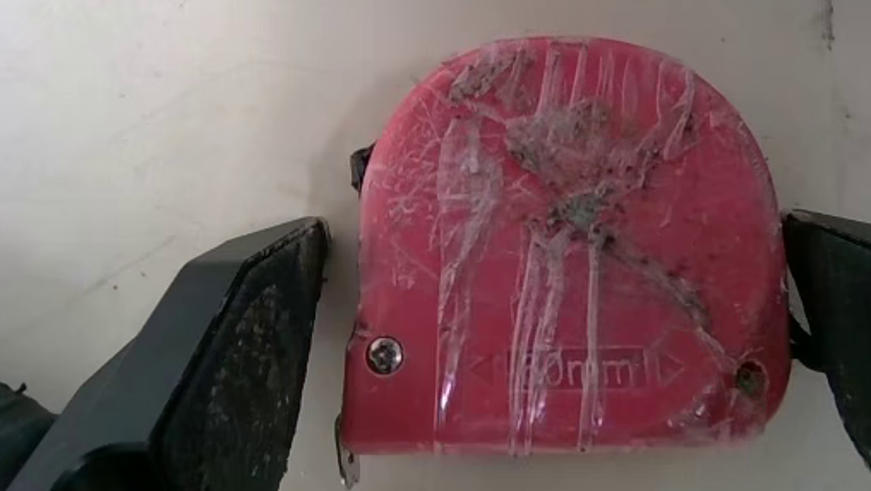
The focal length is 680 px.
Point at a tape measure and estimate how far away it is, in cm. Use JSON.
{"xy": [570, 253], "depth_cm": 8.4}
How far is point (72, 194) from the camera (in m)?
0.100
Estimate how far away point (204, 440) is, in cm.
6.1
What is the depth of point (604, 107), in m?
0.090
